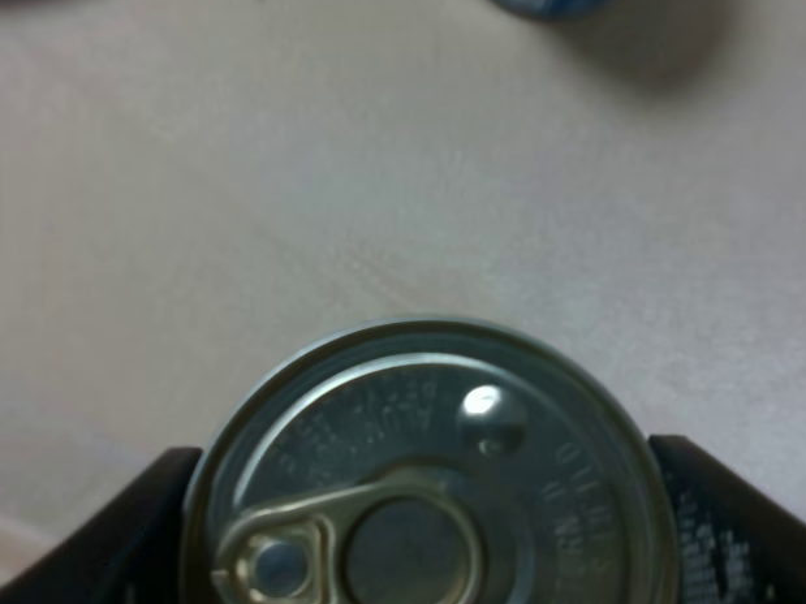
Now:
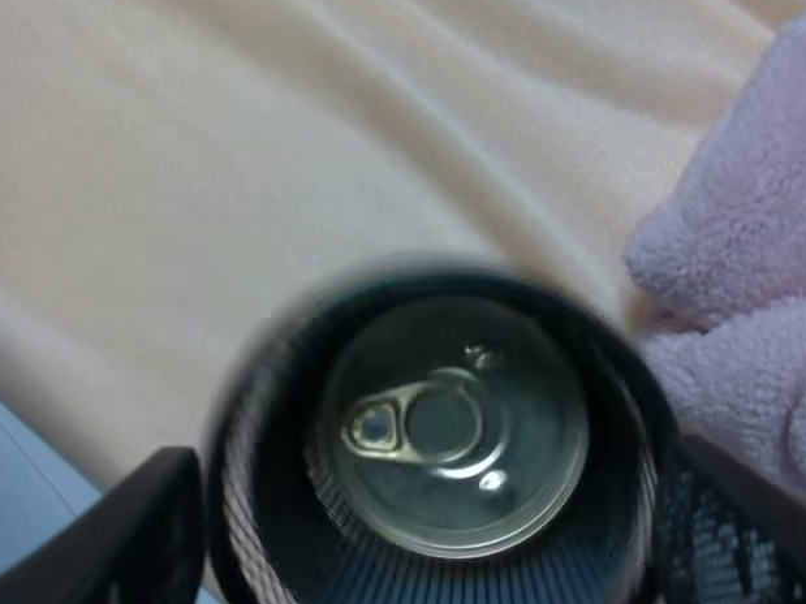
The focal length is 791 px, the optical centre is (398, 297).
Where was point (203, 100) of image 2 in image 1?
out of view
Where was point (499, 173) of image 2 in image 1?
out of view
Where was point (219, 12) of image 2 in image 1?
out of view
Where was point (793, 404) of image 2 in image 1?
out of view
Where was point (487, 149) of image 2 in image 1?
out of view
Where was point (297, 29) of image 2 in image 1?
out of view
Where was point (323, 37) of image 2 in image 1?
out of view
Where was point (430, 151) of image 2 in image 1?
out of view
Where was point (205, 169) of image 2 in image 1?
out of view
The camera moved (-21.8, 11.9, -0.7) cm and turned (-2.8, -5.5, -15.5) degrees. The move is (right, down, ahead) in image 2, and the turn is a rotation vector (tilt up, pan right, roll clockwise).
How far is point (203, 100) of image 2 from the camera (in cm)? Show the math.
Match in image 1: out of view, so can't triangulate
Depth by eye ≈ 24.2 cm
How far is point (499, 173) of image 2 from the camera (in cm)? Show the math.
Match in image 1: out of view, so can't triangulate
Depth by eye ≈ 23.7 cm
